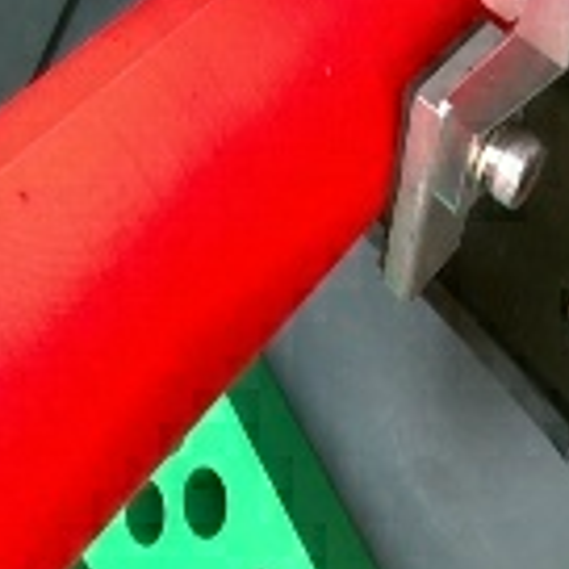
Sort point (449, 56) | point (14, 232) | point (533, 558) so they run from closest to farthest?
point (14, 232)
point (449, 56)
point (533, 558)

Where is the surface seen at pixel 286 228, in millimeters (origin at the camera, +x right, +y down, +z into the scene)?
(0, -7, 110)

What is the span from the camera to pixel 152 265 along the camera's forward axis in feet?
0.32

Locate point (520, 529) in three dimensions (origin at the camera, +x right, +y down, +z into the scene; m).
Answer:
(0.094, 0.073, 0.259)

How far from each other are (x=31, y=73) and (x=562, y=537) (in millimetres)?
346

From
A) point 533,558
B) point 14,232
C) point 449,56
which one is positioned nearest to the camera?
point 14,232

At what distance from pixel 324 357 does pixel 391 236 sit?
176mm

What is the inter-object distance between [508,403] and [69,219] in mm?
215

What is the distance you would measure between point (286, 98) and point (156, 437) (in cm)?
4.6

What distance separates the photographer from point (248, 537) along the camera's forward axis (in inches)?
10.19

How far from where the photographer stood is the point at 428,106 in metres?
0.11

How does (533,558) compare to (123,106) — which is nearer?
(123,106)

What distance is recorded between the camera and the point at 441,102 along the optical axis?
0.11 meters

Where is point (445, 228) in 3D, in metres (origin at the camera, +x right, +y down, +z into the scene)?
(0.032, -0.008, 0.130)

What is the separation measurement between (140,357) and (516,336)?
0.20 metres

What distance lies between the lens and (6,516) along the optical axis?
8.8cm

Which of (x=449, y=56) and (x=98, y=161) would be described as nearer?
(x=98, y=161)

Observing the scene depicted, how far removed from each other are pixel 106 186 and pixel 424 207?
5.7cm

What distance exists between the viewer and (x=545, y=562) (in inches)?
10.01

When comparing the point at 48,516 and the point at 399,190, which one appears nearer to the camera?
the point at 48,516

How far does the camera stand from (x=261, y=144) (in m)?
0.11

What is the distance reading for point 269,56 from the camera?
109 millimetres

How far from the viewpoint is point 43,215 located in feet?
0.30
